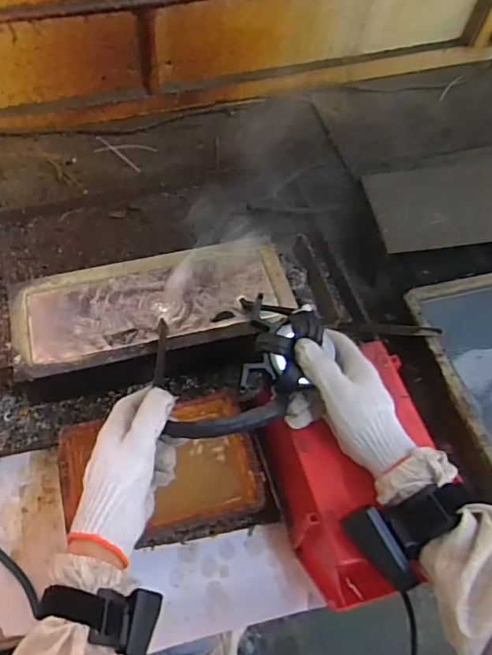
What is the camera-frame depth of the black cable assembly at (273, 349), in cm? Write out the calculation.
Edges: (159, 341), (323, 341)
Real size across the view ≈ 16.5 cm
Size in the image = 323 - 159 = 164 px
Focal length ≈ 540 px
Depth = focal length × real size / size in the image = 540 × 16.5 / 164 = 54.3 cm
